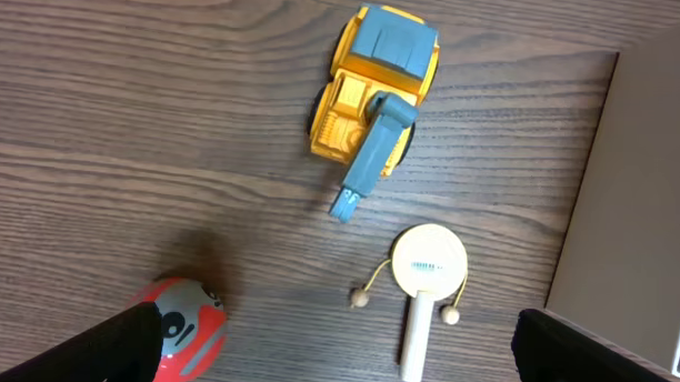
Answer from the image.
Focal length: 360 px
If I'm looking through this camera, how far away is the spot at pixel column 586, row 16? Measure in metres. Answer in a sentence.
From the lens, the spot at pixel column 586, row 16 is about 0.255 metres away.
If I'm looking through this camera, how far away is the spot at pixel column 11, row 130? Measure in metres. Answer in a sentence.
From the lens, the spot at pixel column 11, row 130 is about 0.236 metres away.
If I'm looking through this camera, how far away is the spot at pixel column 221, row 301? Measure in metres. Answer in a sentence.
From the lens, the spot at pixel column 221, row 301 is about 0.240 metres away.
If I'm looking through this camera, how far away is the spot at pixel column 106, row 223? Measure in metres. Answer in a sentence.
From the lens, the spot at pixel column 106, row 223 is about 0.237 metres away.
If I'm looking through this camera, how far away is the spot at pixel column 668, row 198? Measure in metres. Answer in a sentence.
From the lens, the spot at pixel column 668, row 198 is about 0.181 metres away.
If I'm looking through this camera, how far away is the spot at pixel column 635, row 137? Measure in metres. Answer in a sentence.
From the lens, the spot at pixel column 635, row 137 is about 0.210 metres away.
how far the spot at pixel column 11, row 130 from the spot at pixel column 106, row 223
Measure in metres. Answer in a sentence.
The segment joining the spot at pixel column 11, row 130 and the spot at pixel column 106, row 223 has a length of 0.087 metres.
